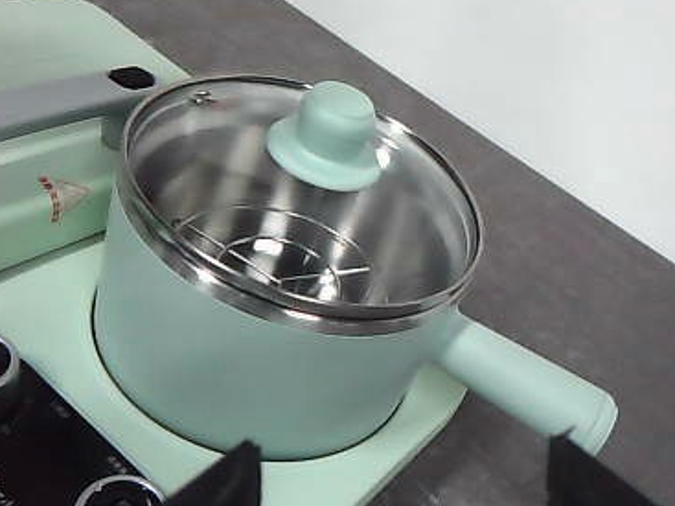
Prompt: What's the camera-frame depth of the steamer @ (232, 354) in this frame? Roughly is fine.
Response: 31 cm

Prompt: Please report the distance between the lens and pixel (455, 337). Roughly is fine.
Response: 35 cm

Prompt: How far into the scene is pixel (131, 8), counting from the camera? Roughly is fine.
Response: 73 cm

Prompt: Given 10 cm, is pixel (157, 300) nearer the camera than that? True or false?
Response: false

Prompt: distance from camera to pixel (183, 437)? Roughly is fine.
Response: 35 cm

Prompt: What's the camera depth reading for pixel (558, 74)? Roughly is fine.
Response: 70 cm

